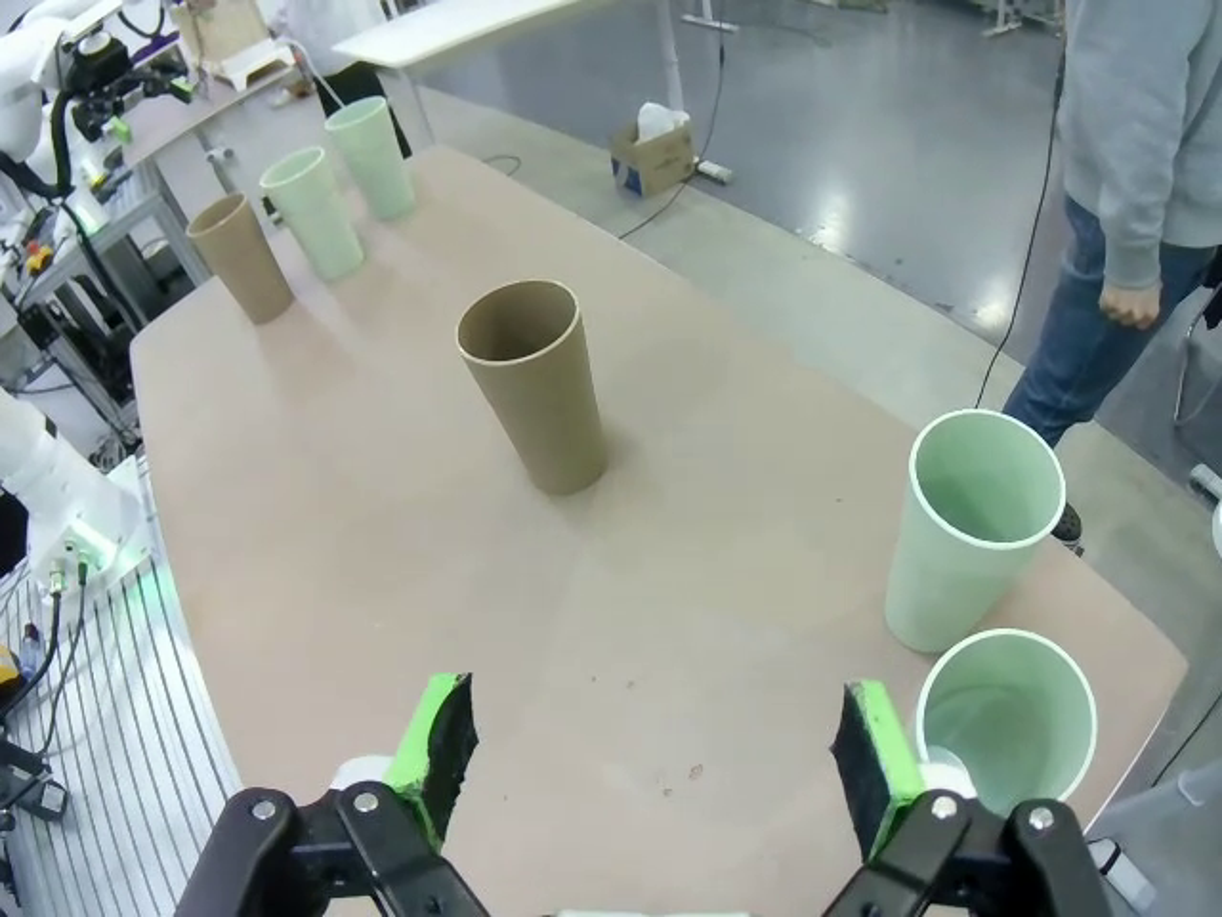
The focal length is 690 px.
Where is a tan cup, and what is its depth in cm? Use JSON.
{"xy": [524, 333], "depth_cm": 49.9}
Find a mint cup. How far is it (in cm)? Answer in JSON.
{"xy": [358, 128], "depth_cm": 76.5}
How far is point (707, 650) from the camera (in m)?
0.45
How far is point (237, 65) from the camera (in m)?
1.69
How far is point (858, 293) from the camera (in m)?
1.92
